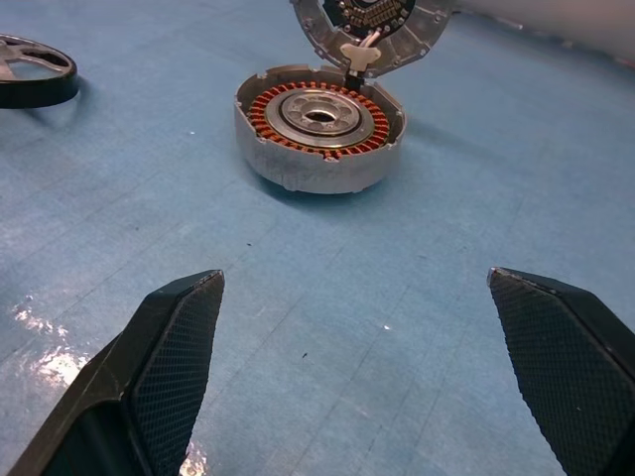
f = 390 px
The spot at <579, 428> further away than the spot at <414, 408>? Yes or no?
No.
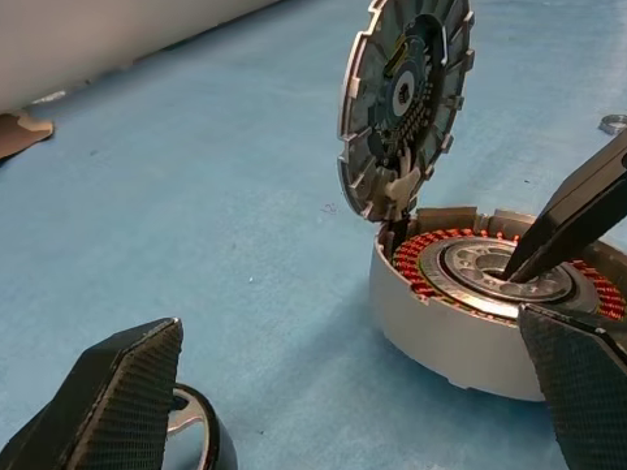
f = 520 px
The spot at <8, 447> further away than the motor housing at <496, 320>? Yes or no?
No.
